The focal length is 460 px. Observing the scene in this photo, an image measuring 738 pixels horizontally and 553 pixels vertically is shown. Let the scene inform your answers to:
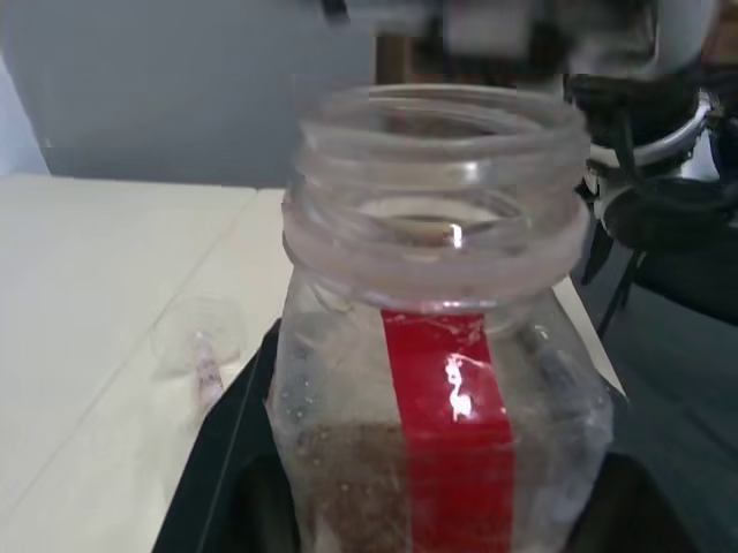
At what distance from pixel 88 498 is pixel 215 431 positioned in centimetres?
27.0

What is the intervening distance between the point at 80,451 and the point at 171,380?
0.235 feet

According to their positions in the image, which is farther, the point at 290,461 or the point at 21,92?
the point at 21,92

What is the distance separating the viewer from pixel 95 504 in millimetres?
263

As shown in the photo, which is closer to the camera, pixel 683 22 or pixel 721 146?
pixel 683 22

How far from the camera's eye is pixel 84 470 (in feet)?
0.920

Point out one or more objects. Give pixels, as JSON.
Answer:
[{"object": "red label strip", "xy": [449, 415]}]

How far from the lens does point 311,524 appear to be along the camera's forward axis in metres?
0.061

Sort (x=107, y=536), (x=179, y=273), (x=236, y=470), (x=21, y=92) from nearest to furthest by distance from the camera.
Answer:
(x=236, y=470)
(x=107, y=536)
(x=179, y=273)
(x=21, y=92)

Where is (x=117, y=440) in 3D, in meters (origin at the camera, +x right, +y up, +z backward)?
(-0.166, -0.108, -0.299)

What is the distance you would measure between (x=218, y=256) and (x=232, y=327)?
133 millimetres

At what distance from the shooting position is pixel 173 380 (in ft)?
1.116

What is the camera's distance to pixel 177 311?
40.7cm

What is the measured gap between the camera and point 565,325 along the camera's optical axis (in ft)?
0.223

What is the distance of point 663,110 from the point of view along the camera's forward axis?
0.255 metres

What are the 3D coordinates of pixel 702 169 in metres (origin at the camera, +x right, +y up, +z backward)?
(0.202, 0.066, -0.270)

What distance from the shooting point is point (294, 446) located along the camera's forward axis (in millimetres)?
61

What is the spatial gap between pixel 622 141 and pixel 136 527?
0.357 m
